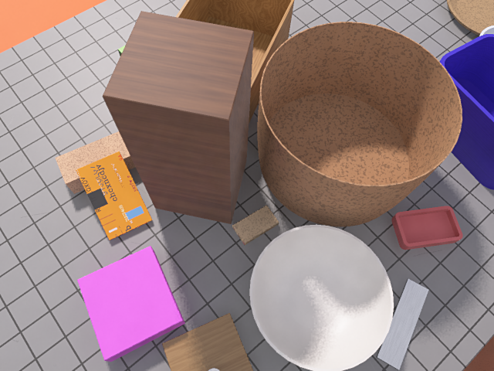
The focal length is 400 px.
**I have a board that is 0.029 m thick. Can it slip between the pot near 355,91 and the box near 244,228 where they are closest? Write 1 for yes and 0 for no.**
0

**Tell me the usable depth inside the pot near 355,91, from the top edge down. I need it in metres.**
0.133 m

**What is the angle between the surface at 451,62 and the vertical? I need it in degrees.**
0°

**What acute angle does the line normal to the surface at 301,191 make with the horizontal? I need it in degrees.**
2°

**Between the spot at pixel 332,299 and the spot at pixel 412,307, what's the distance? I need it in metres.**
0.099 m

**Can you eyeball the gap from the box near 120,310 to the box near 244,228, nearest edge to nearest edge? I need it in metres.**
0.104 m

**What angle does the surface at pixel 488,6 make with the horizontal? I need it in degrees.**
0°

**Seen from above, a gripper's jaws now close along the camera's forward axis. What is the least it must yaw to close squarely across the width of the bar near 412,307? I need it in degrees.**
60°

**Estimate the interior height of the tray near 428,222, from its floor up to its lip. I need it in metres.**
0.010 m

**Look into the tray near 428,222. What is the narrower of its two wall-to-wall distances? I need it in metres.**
0.039 m

